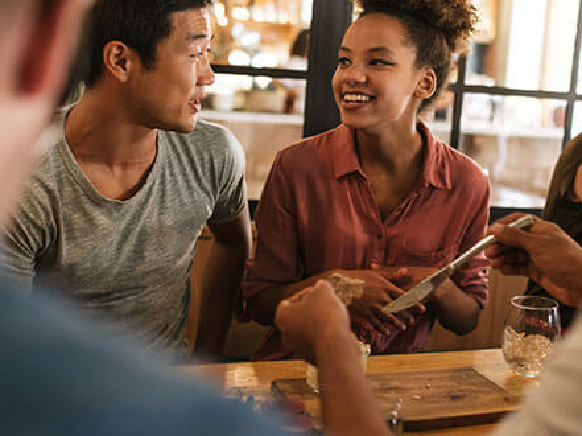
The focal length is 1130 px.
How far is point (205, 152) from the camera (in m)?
1.99
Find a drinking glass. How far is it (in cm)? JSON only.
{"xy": [529, 333], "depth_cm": 161.9}
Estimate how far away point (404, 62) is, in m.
2.09
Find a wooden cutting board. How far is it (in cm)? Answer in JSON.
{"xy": [422, 397], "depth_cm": 155.0}
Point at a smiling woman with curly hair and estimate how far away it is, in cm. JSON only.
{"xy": [379, 171], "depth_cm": 208.6}
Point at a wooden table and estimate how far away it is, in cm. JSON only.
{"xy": [376, 365], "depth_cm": 166.4}
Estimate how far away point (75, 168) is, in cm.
176.8
